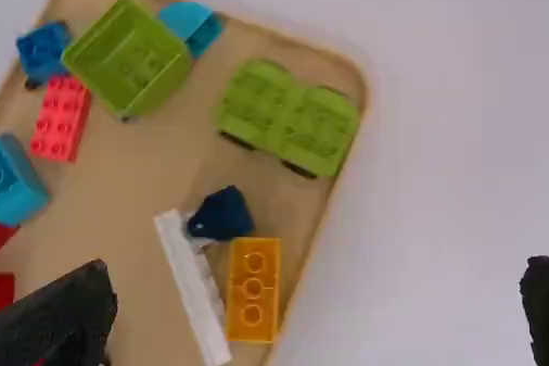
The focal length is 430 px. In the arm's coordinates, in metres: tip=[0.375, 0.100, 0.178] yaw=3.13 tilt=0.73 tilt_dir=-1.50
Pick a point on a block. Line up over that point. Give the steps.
Block: at (10, 191)
Where the gripper would land: (340, 257)
Offset right in the picture ≈ -0.231 m
Offset up in the picture ≈ 0.044 m
Picture right, in the arm's axes = (cos(yaw), sin(yaw)) = (cos(3.13), sin(3.13)) = (-1.000, 0.012)
Picture up, in the arm's axes = (-sin(yaw), cos(yaw)) = (-0.012, -1.000)
Move = offset right × picture right + offset up × picture up = -0.231 × (-1.000, 0.012) + 0.044 × (-0.012, -1.000) = (0.230, -0.047) m
Goal = tip + move = (0.375, 0.100) + (0.230, -0.047) = (0.605, 0.053) m
Distance to move = √(0.230² + (-0.047)²) = 0.235 m
Lined up before the move (within 0.02 m)? 0.235 ≥ 0.02, so no
